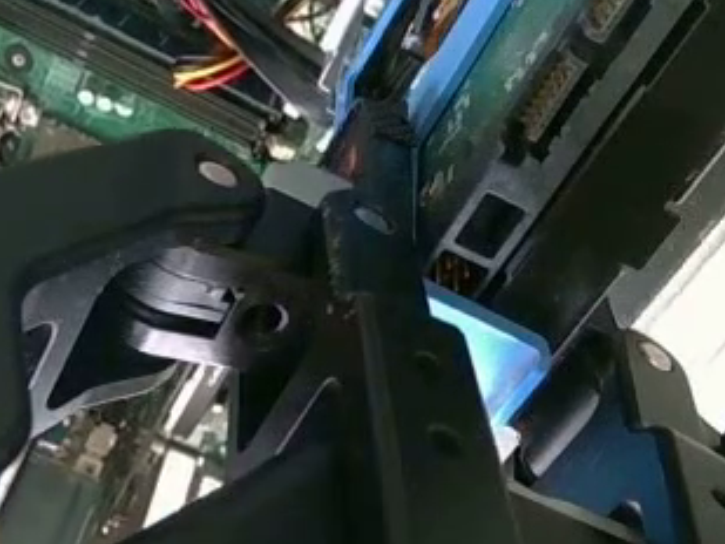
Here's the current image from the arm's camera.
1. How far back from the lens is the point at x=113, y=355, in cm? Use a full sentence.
From the viewpoint of this photo, the point at x=113, y=355 is 10.4 centimetres away.
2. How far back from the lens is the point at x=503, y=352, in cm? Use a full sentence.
From the viewpoint of this photo, the point at x=503, y=352 is 12.4 centimetres away.
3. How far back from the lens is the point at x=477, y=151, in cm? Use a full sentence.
From the viewpoint of this photo, the point at x=477, y=151 is 12.7 centimetres away.
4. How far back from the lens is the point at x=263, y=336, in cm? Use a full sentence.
From the viewpoint of this photo, the point at x=263, y=336 is 11.0 centimetres away.
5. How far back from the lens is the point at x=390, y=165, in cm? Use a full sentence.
From the viewpoint of this photo, the point at x=390, y=165 is 14.0 centimetres away.
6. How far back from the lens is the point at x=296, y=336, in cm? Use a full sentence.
From the viewpoint of this photo, the point at x=296, y=336 is 11.0 centimetres away.
